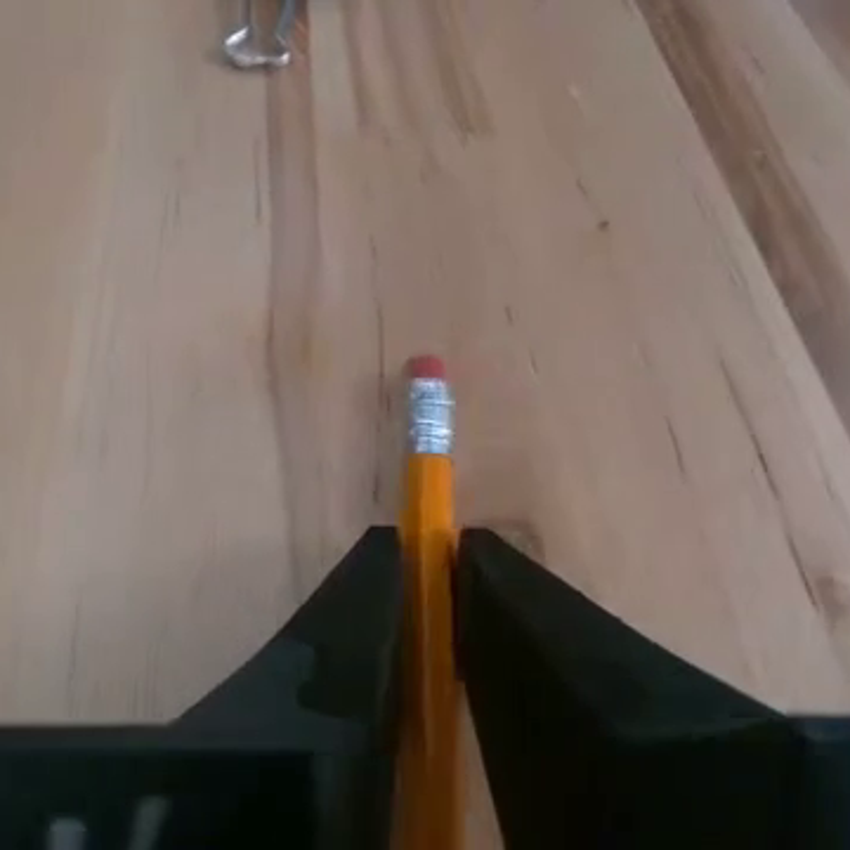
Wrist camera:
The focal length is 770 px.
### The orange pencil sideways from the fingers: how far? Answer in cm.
left 0.3

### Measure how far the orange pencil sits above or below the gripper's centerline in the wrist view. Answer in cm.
up 1.2

